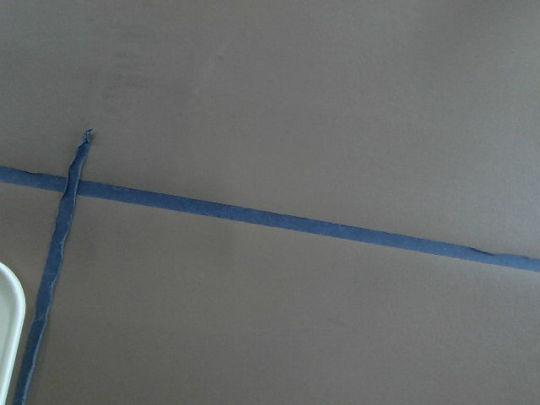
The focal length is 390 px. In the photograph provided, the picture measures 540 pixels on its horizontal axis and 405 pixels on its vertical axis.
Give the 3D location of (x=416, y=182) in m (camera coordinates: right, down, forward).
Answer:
(0.110, -0.017, 0.296)

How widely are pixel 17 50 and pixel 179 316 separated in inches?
8.11

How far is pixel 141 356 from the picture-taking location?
0.247 m

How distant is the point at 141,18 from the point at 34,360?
23.4 cm

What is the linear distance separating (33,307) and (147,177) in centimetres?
10.5

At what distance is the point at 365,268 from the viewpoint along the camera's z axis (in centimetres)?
28.0

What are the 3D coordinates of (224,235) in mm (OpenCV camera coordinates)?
(-31, 21, 266)

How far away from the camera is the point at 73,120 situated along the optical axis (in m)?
0.259

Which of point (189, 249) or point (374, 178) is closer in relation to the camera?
point (189, 249)

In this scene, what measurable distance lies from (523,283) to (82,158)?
33.3 centimetres

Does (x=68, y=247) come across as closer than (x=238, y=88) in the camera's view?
Yes

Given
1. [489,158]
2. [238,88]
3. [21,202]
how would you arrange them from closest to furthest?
[21,202] → [238,88] → [489,158]

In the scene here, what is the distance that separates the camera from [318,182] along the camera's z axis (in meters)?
0.283

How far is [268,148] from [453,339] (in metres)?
0.192

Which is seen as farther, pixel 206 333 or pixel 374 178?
pixel 374 178

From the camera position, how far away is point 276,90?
286 mm

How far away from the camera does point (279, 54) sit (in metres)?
0.291

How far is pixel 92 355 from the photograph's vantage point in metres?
0.242

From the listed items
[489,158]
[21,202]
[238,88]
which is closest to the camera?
[21,202]

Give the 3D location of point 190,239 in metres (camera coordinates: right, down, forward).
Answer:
(-0.053, 0.023, 0.262)

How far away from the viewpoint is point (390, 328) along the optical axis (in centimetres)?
27.7

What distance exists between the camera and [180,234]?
0.856ft

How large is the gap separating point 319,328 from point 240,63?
0.642ft
